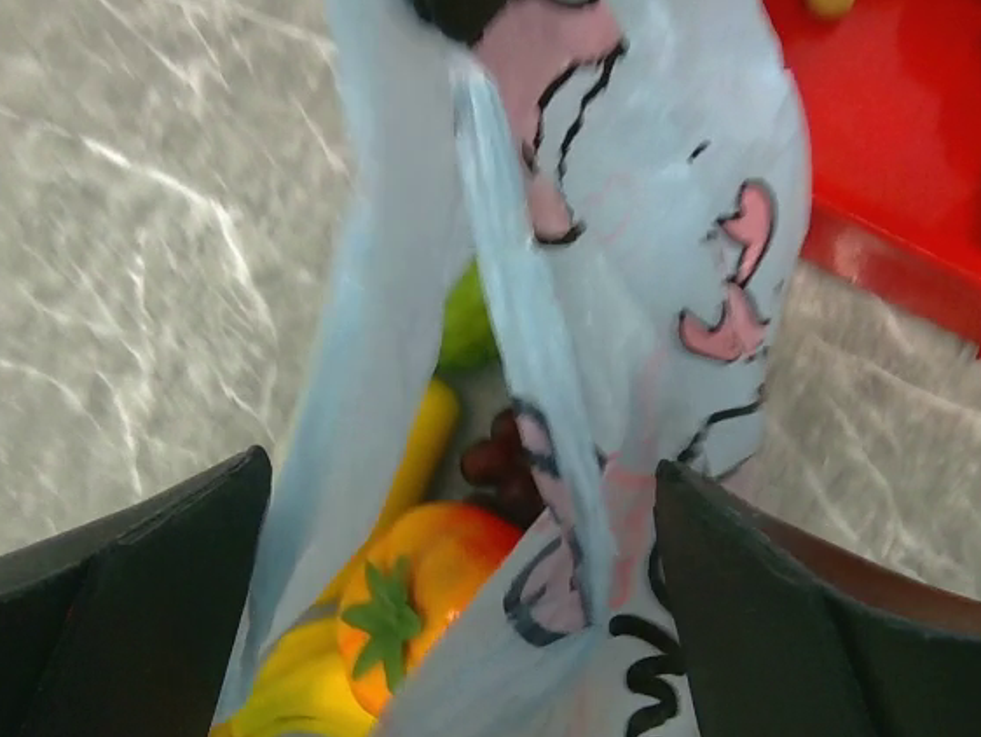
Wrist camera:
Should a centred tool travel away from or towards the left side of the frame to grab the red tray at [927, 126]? away from
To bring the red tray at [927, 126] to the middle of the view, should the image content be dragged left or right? left
